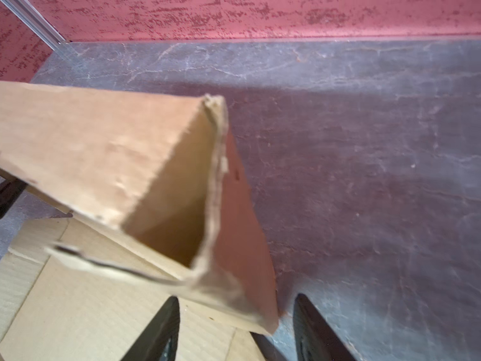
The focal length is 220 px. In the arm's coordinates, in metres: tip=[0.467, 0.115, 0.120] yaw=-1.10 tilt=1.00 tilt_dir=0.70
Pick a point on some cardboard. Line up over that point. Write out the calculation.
Cardboard: pixel (80, 316)
Spot straight below the gripper: (271, 308)
Offset right in the picture ≈ -0.205 m
Offset up in the picture ≈ -0.007 m
Picture right, in the arm's axes = (cos(yaw), sin(yaw)) = (cos(-1.10), sin(-1.10)) = (0.454, -0.891)
Picture up, in the arm's axes = (-sin(yaw), cos(yaw)) = (0.891, 0.454)
Move = offset right × picture right + offset up × picture up = -0.205 × (0.454, -0.891) + (-0.007) × (0.891, 0.454) = (-0.099, 0.179) m
New position = tip + move = (0.467, 0.115) + (-0.099, 0.179) = (0.368, 0.294) m
Length of the move = √((-0.099)² + 0.179²) = 0.205 m
Lined up before the move (within 0.02 m)? 0.205 ≥ 0.02, so no
